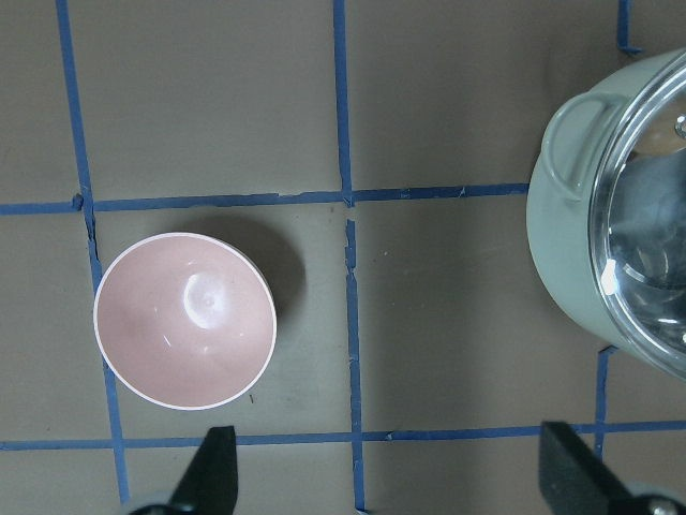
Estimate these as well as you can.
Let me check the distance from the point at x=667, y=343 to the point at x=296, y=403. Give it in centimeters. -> Looks like 31.8 centimeters.
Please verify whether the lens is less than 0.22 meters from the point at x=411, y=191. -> No.
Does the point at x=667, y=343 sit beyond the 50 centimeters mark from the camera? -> No.
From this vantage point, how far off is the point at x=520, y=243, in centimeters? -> 45.7 centimeters or so.
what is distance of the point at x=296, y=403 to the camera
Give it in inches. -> About 19.2 inches.
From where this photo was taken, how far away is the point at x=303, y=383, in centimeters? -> 48.3 centimeters, roughly.
